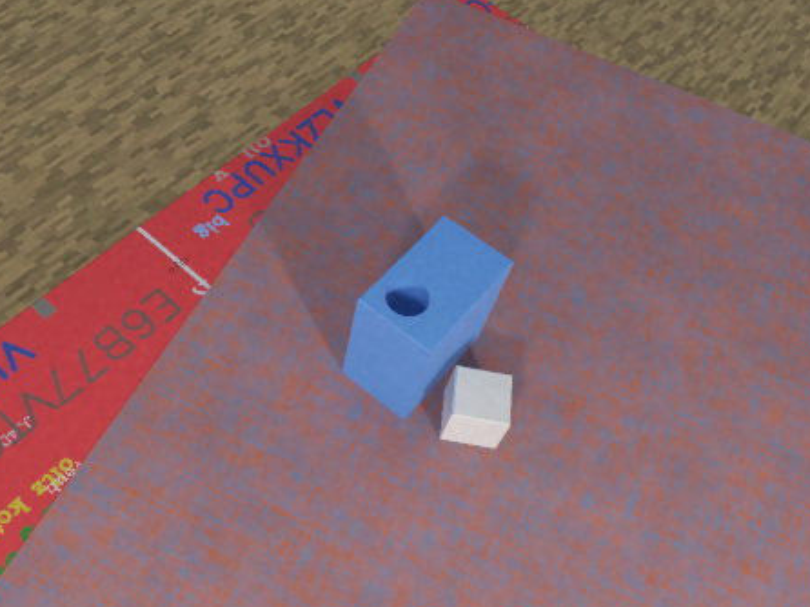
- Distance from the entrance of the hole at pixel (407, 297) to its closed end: 19 mm
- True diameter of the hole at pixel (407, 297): 19 mm
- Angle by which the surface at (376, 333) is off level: 90°
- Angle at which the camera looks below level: 55°
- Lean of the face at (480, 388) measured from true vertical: 90°
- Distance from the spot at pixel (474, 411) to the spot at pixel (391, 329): 58 mm
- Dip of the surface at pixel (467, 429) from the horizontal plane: 90°
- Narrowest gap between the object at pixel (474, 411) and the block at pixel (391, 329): 5 mm
